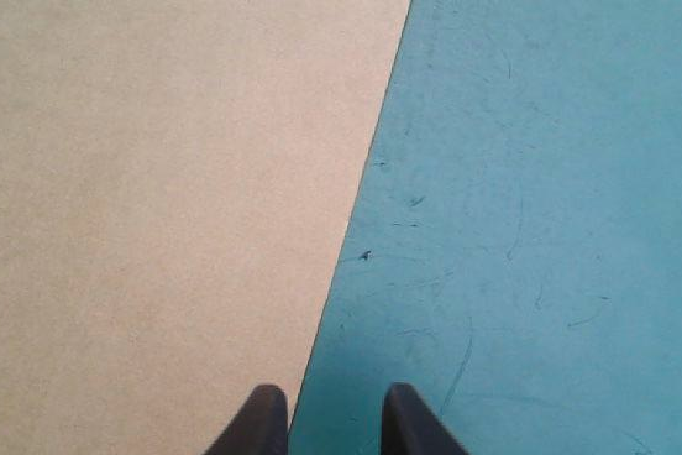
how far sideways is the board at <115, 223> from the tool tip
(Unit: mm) left: 93 millimetres
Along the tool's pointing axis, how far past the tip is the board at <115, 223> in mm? about 156 millimetres
